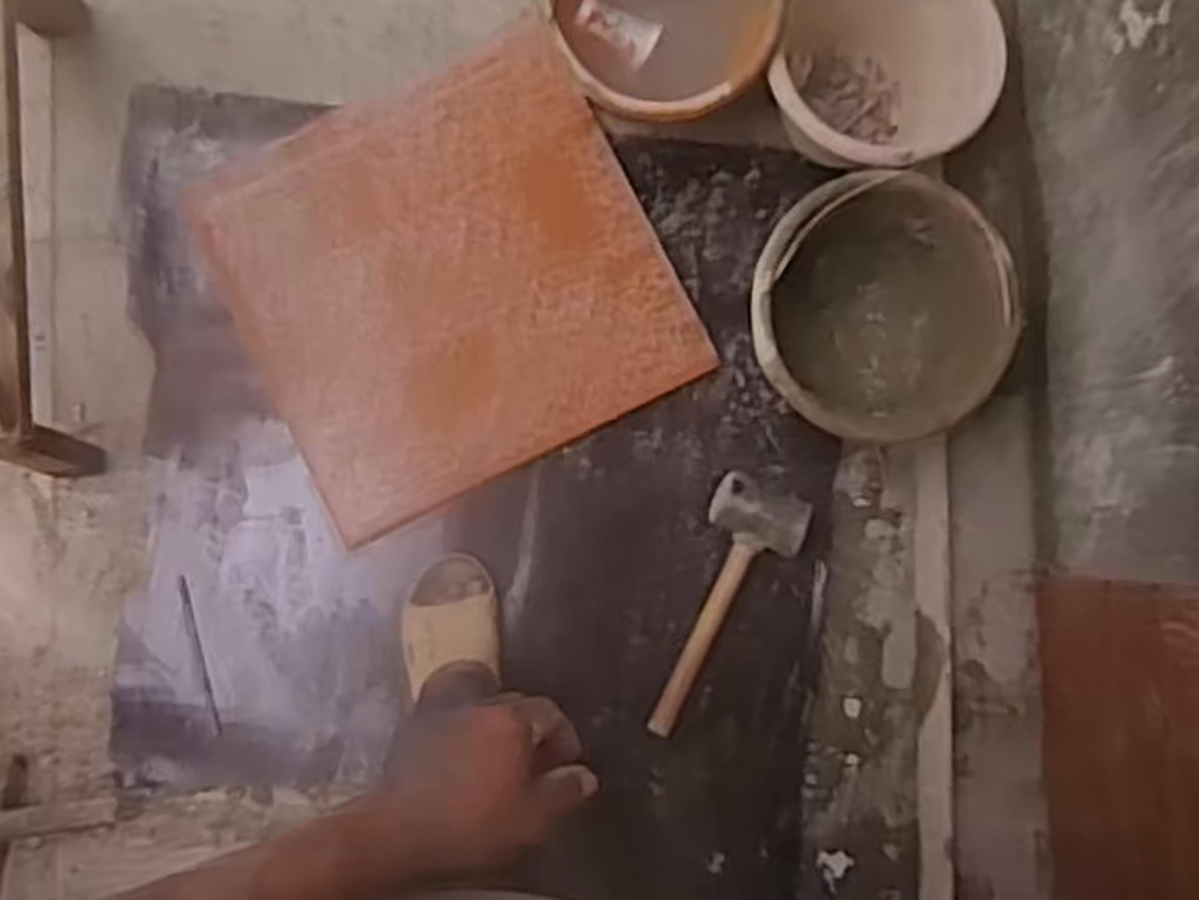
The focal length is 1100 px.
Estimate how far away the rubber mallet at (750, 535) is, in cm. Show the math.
Edge pixels: (769, 484), (660, 737)
Real size ≈ 31.6 cm
Size in pixels = √((769 − 660)² + (737 − 484)²) = 275 px
Distance from the camera = focal length × real size / size in pixels = 1100 × 31.6 / 275 = 126.4 cm
